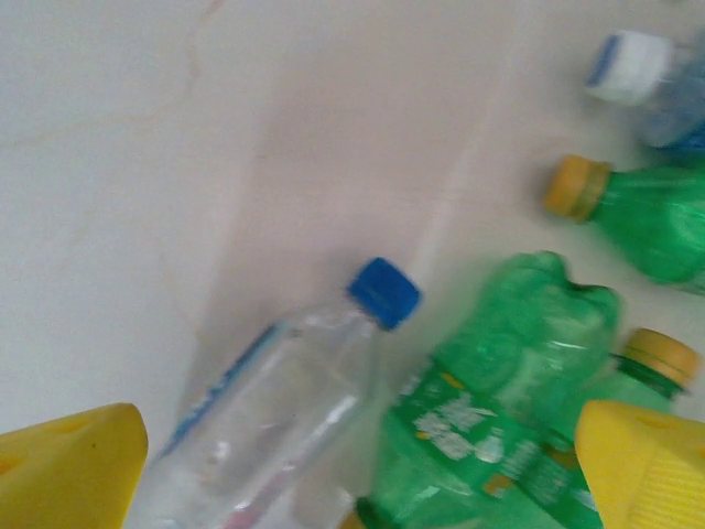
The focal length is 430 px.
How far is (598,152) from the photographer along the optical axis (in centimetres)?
23.2

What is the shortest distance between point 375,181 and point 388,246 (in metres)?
0.035

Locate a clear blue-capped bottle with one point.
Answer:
(286, 408)

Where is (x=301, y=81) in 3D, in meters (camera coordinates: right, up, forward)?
(-0.027, 0.096, 0.227)

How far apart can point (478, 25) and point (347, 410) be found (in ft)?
0.680

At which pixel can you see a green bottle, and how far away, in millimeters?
[496,386], 173 millimeters

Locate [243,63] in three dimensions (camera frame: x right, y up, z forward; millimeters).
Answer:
(-57, 105, 226)

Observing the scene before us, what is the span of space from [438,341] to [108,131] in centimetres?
20.4

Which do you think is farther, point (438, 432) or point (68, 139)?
point (68, 139)

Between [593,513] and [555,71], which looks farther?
[555,71]

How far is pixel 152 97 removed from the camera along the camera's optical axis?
22.4 centimetres

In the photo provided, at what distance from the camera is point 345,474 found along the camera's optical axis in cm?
22.5

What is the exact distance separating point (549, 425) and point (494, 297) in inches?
2.34

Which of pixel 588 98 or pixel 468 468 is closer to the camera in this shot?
pixel 468 468

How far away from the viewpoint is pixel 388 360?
8.93 inches

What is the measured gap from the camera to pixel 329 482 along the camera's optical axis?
0.225 meters

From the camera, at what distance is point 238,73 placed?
0.226m

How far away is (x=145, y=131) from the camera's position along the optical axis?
0.224m

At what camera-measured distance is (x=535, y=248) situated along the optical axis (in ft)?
0.757
